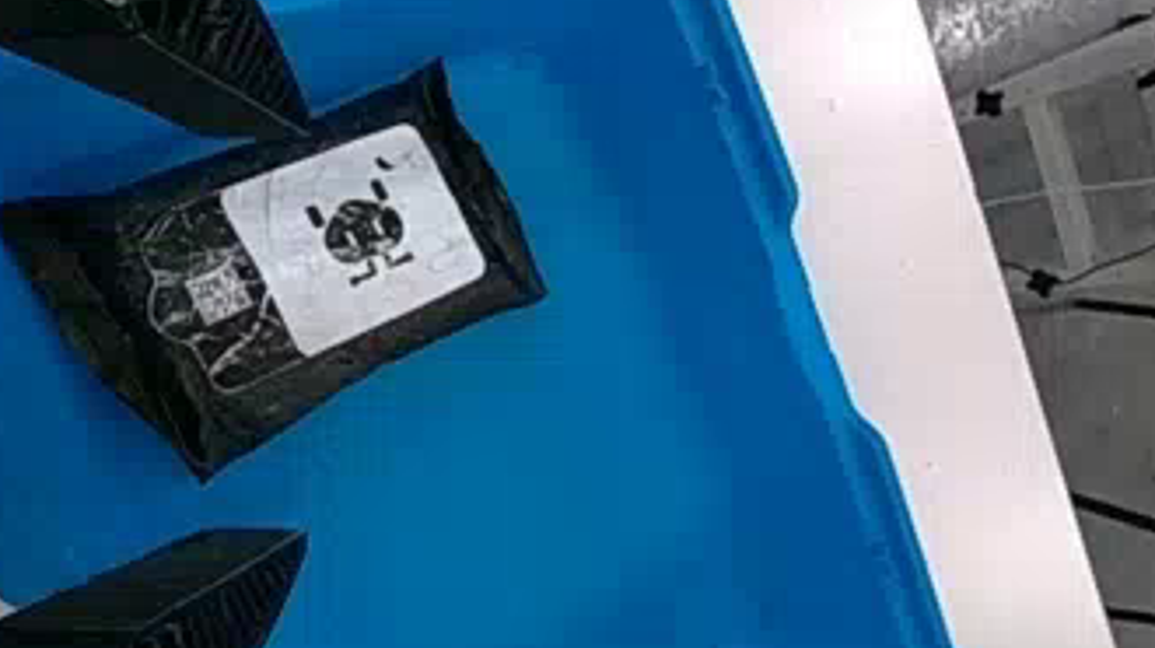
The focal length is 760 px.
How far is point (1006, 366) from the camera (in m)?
0.41
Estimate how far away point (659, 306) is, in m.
0.31
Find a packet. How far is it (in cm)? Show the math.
Location: (271, 267)
Endpoints: (81, 353), (482, 153)
Size in the image = √((482 − 81)² + (353 − 153)²) = 448 px
Physical size ≈ 13.5 cm
Depth = focal length × physical size / size in the image = 760 × 13.5 / 448 = 22.9 cm
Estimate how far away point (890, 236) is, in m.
0.38
